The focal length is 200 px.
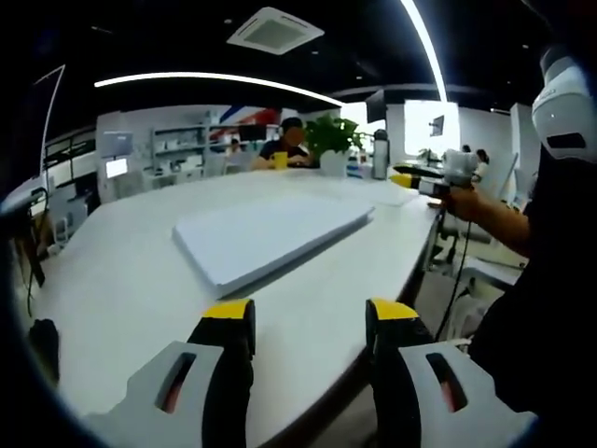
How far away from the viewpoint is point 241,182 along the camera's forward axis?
84.5cm

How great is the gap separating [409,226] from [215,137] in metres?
5.593

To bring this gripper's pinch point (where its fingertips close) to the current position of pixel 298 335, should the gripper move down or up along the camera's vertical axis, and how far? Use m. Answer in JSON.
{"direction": "down", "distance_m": 0.034}

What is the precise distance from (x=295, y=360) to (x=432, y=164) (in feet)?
11.821

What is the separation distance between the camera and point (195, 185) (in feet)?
2.882

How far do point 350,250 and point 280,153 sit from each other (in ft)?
3.832

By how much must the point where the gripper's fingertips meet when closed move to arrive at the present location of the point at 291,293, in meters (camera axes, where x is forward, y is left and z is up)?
(0.047, 0.012, -0.018)

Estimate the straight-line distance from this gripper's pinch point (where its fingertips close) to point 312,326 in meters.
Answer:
0.032

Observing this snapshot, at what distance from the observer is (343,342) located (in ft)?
0.382

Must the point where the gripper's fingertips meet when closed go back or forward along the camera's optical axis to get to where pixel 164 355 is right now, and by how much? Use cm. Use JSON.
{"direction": "back", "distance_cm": 7.7}

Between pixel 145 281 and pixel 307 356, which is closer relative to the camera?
pixel 307 356

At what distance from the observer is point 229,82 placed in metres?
3.917

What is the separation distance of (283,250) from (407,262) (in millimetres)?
145

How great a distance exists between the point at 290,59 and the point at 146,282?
14.419 feet

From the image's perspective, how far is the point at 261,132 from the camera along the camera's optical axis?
12.737 feet

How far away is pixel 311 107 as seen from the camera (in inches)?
241.49

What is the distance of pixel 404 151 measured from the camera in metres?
4.983

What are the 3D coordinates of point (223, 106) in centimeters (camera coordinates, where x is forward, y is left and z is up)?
(457.9, 238.8, 317.9)

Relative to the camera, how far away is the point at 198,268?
190 mm

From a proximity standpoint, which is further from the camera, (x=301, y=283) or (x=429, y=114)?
(x=429, y=114)

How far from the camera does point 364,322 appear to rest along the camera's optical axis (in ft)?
0.436

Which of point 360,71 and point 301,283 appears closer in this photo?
point 301,283

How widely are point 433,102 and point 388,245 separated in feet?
20.040

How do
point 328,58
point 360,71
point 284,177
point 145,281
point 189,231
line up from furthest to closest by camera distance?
point 360,71
point 328,58
point 284,177
point 189,231
point 145,281

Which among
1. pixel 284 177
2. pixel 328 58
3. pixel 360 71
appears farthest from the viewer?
pixel 360 71

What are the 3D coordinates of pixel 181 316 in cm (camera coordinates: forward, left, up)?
(12.8, 10.8, -8.4)

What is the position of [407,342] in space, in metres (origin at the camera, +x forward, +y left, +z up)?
(0.064, -0.042, -0.052)
